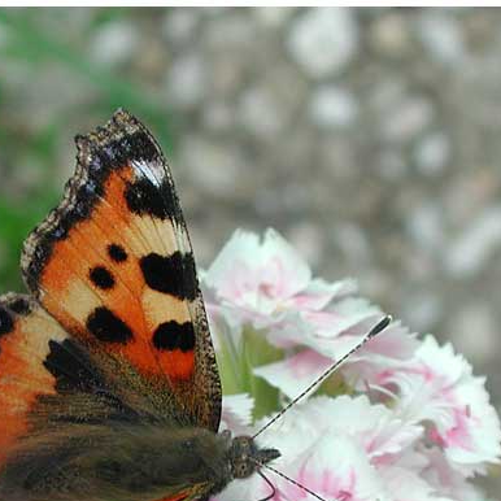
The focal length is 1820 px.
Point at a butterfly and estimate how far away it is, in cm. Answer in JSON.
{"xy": [87, 387], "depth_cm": 16.9}
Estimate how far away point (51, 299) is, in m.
0.166
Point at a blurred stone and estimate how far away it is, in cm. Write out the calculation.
Pixel: (323, 40)
Opposite edges: (301, 66), (349, 9)
Size in the image = √((349 − 301)² + (66 − 9)²) = 75 px
Real size ≈ 1.6 cm
Distance = focal length × real size ÷ size in the image = 1820 × 1.6 ÷ 75 = 38.8 cm
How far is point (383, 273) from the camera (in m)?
0.366
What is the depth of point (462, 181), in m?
0.367
